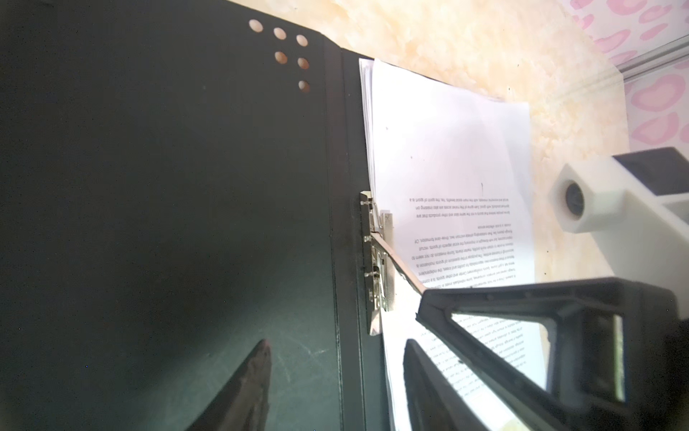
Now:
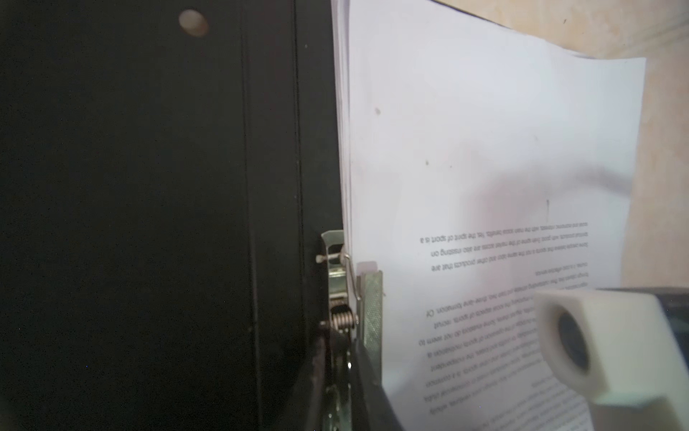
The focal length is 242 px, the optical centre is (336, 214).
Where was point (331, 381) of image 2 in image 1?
moved
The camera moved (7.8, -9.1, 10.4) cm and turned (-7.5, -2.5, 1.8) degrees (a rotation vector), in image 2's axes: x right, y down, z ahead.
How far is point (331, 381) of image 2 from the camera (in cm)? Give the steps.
Same point in image 1: it moved, so can't triangulate
Estimated depth ≈ 8.8 cm
